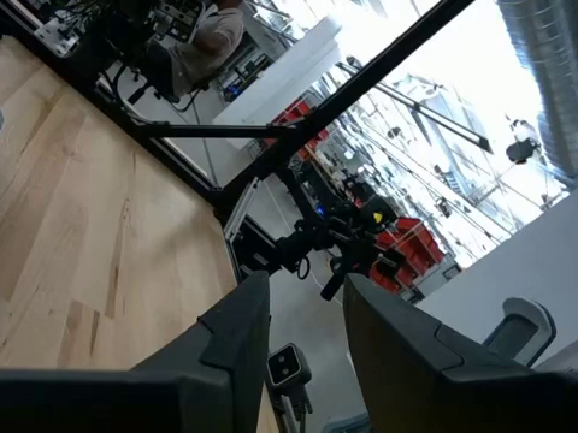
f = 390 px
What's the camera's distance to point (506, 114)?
365.1 centimeters.
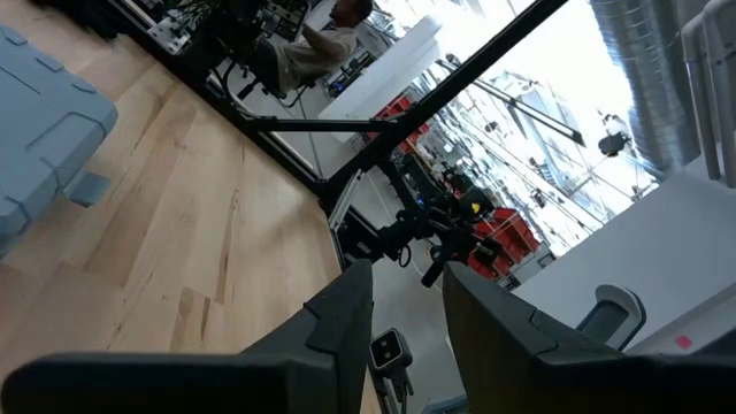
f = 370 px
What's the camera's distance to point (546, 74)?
380.6 centimeters.
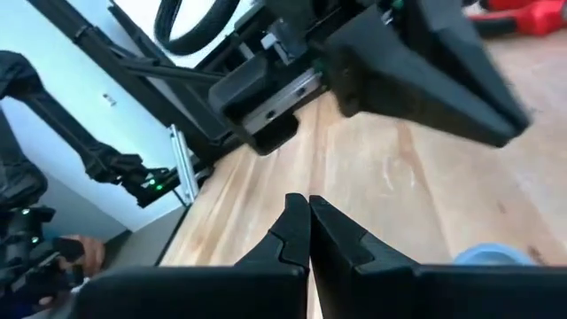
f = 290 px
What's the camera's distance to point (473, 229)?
15.2 centimeters.
